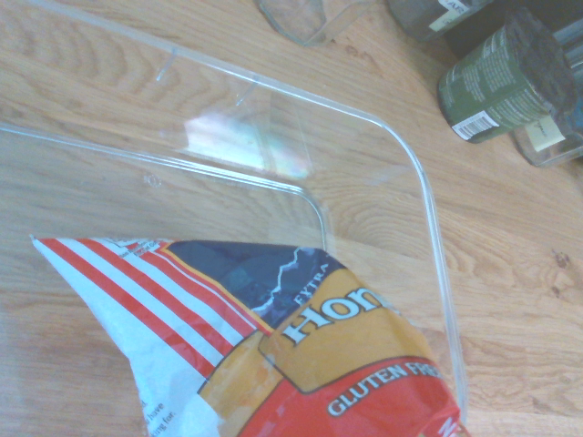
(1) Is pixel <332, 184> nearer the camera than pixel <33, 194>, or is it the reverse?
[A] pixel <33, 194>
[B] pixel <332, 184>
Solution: A
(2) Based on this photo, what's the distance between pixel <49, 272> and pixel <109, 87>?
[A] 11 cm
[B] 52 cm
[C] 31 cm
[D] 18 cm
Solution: A
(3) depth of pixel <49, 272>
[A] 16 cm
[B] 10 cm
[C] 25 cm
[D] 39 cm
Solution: C
